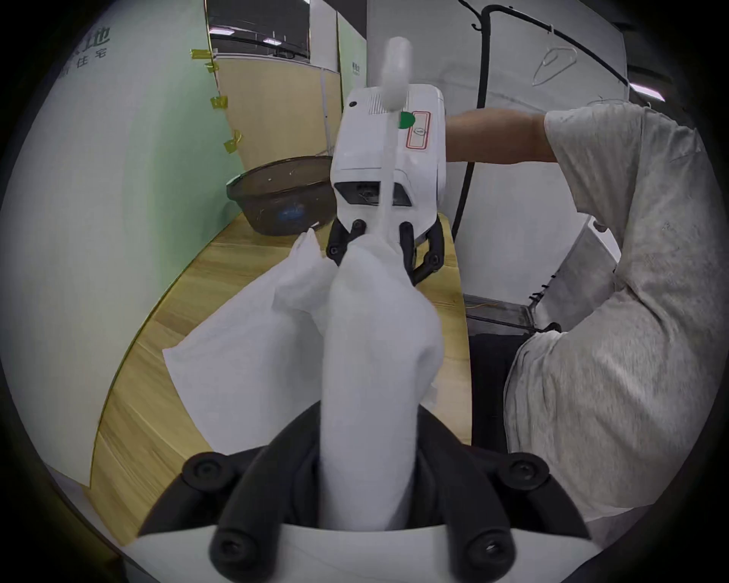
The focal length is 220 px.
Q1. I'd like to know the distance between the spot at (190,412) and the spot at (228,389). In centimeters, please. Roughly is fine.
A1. 9 cm

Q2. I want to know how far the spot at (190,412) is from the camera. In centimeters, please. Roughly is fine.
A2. 24 cm

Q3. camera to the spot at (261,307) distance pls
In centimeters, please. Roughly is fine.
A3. 38 cm

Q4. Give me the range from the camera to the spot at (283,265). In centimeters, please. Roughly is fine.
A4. 45 cm

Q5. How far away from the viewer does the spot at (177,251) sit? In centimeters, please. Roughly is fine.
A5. 46 cm

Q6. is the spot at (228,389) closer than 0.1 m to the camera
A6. Nope

